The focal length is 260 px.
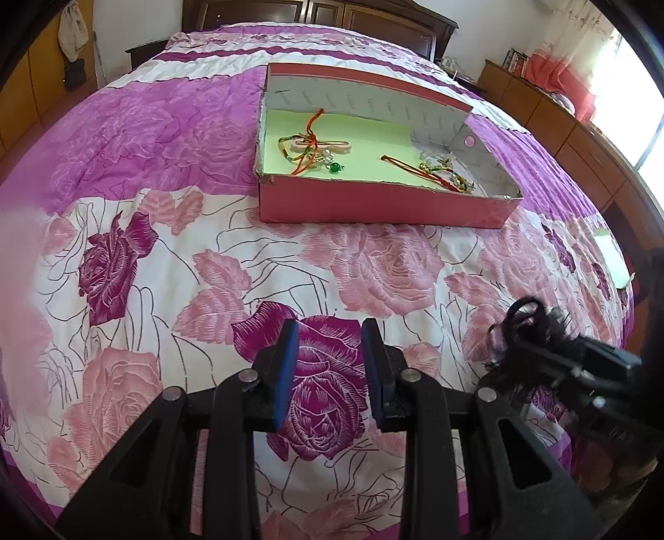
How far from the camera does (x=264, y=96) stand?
8.84 inches

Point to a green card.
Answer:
(613, 258)

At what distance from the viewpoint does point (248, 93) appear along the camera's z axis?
313 mm

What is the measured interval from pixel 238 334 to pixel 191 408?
2.76 inches

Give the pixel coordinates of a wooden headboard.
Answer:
(315, 16)

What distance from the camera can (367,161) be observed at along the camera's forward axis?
0.851 ft

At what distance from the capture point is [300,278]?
167 mm

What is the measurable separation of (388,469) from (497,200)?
23.7 cm

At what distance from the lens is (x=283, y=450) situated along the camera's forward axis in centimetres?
10.3

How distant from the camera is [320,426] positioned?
0.373 feet

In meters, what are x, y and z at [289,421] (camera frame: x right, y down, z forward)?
(-0.019, 0.080, 0.112)

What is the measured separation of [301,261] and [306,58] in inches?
25.89

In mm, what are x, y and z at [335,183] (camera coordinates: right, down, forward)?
(5, -54, 163)

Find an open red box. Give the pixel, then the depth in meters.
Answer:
[382, 204], 0.187 meters

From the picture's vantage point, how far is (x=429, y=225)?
22.2cm

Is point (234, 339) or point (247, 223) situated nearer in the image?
point (234, 339)

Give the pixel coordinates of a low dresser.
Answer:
[572,137]

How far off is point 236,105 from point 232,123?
0.181 ft

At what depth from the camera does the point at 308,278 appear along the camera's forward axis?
0.17 meters

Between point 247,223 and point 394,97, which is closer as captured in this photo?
point 247,223

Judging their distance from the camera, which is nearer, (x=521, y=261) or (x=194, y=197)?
(x=194, y=197)
